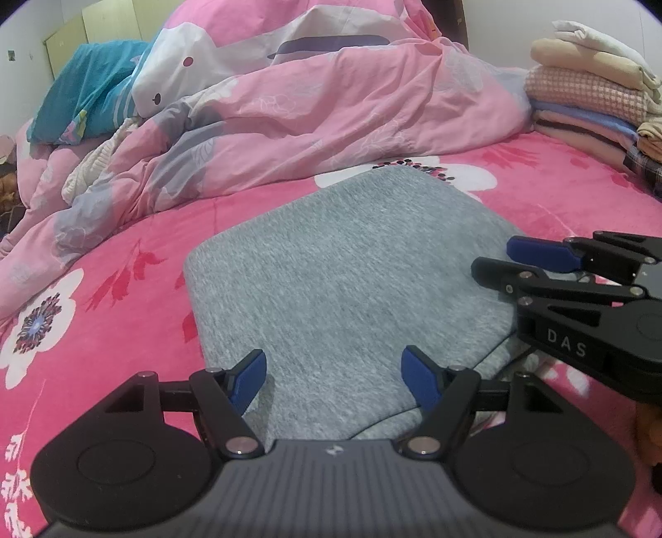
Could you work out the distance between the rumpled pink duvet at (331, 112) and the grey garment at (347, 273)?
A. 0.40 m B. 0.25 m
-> A
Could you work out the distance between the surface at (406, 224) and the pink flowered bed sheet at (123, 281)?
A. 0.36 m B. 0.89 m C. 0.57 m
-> A
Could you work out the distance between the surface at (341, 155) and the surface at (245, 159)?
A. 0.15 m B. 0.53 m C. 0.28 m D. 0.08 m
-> A
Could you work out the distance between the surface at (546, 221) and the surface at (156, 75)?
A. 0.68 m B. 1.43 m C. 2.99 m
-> A
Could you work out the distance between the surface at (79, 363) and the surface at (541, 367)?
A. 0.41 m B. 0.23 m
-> A
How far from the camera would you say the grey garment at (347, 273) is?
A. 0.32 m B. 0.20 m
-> B
